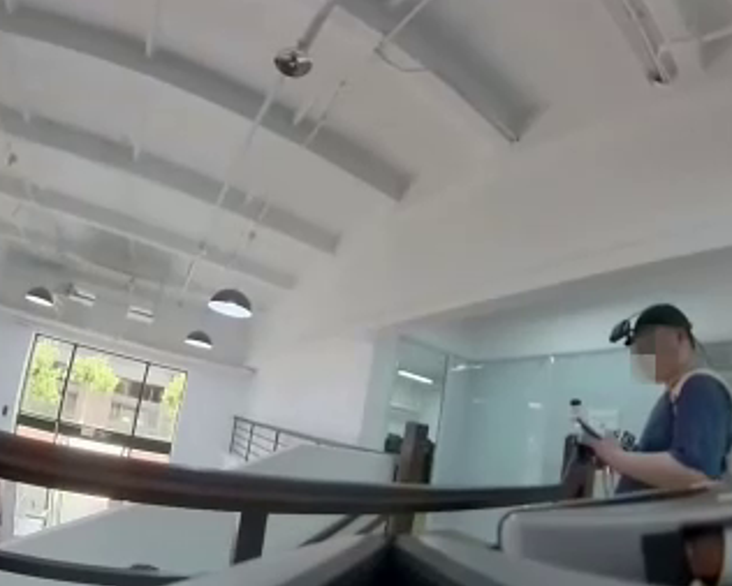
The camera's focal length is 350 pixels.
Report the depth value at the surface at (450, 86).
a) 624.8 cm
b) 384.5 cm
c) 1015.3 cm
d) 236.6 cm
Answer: d
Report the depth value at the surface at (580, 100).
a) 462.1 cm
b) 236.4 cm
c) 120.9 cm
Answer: b
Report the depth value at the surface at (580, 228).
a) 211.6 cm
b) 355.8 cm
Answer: a
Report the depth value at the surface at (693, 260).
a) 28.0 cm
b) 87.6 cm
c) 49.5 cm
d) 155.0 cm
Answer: d
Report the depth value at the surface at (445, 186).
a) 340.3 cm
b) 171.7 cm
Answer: a
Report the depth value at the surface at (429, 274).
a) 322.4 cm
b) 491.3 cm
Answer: a
